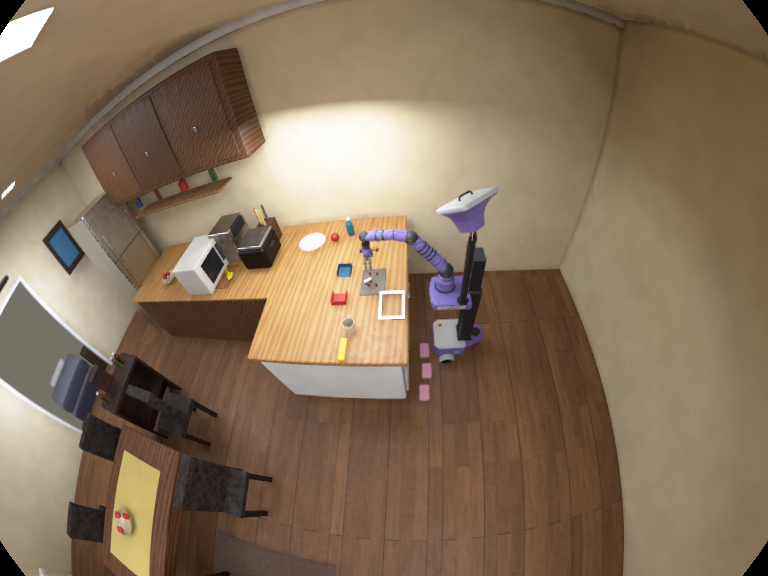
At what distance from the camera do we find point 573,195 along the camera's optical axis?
2439mm

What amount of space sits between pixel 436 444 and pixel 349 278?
1.672 meters

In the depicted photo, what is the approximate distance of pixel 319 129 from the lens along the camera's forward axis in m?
2.159

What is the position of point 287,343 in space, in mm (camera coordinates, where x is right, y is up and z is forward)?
(-726, -417, 1971)

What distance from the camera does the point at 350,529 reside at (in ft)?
5.664

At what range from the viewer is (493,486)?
6.028ft

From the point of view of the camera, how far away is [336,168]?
2471 millimetres

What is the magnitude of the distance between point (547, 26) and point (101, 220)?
16.262ft

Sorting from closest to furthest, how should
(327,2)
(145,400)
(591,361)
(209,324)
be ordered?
1. (327,2)
2. (145,400)
3. (591,361)
4. (209,324)

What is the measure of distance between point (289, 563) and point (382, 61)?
4.312 m

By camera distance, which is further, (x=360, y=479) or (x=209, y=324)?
(x=209, y=324)

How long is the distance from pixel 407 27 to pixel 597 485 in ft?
13.909

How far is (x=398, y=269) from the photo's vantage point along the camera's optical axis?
233.2cm

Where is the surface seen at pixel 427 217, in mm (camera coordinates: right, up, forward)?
(464, 753, 2872)

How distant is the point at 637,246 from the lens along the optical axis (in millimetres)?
1700

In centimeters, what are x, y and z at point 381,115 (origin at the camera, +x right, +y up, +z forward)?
(-2.1, 147.4, 205.5)

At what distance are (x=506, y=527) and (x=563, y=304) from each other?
2.573 meters

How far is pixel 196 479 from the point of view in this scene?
132.0 cm

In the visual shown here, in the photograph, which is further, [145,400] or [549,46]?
[145,400]

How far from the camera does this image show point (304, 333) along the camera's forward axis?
6.612ft

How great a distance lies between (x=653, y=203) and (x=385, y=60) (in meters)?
2.455

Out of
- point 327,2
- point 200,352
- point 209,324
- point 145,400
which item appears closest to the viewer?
point 327,2

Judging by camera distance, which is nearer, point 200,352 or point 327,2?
point 327,2
